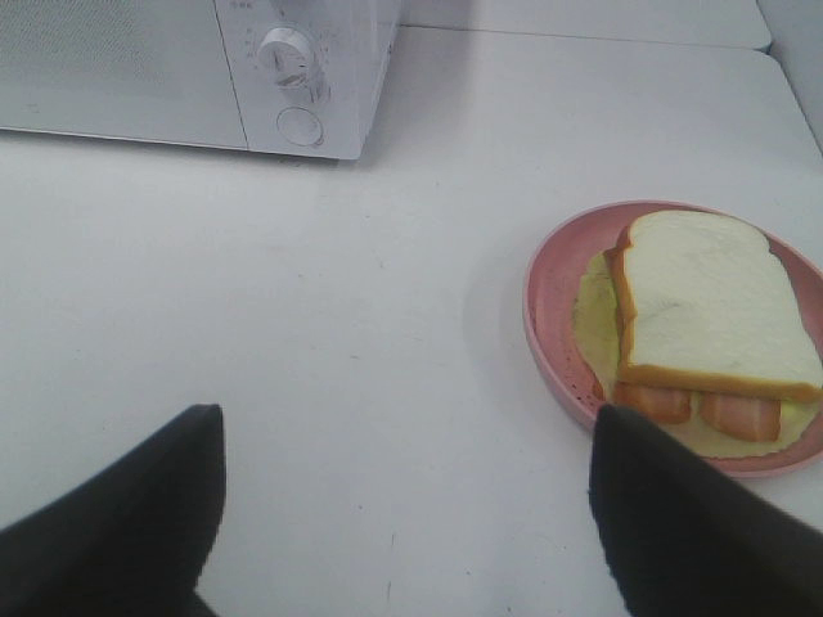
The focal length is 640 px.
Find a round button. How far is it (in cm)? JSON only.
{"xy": [298, 125], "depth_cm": 50.1}
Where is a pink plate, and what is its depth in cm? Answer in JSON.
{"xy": [561, 257], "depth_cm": 45.4}
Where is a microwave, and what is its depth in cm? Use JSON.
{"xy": [259, 76], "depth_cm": 47.2}
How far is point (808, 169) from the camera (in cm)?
55.7
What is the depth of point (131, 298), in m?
0.451
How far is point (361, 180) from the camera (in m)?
0.534
